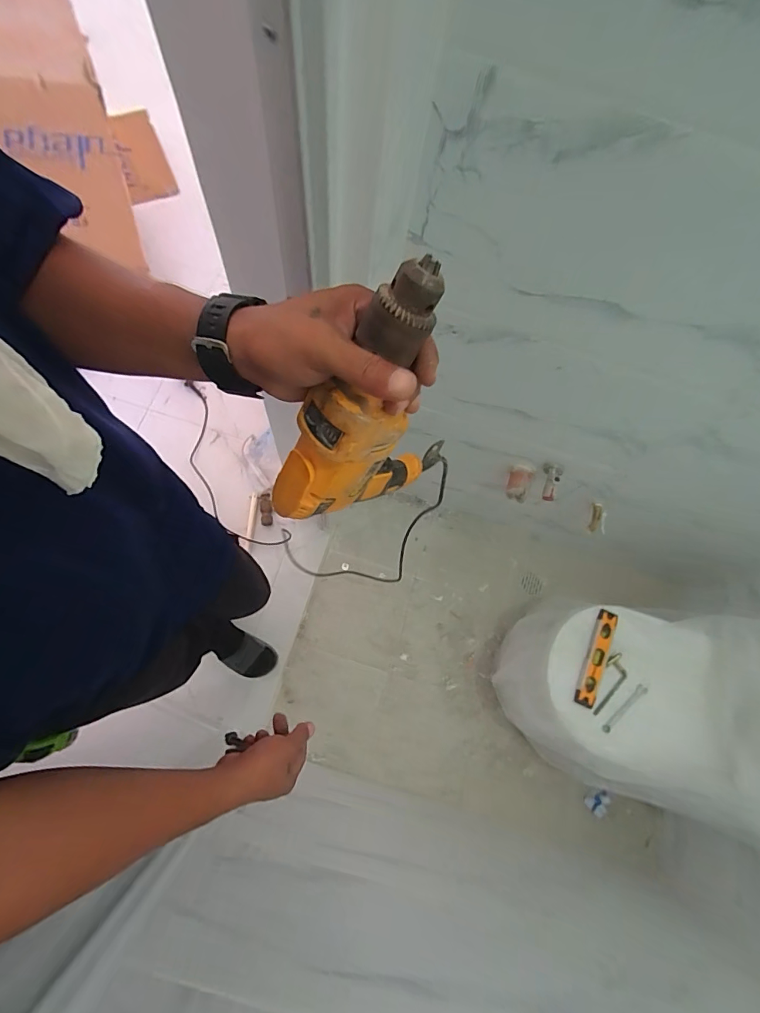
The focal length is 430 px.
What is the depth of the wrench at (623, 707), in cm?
96.9
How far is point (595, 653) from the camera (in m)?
0.982
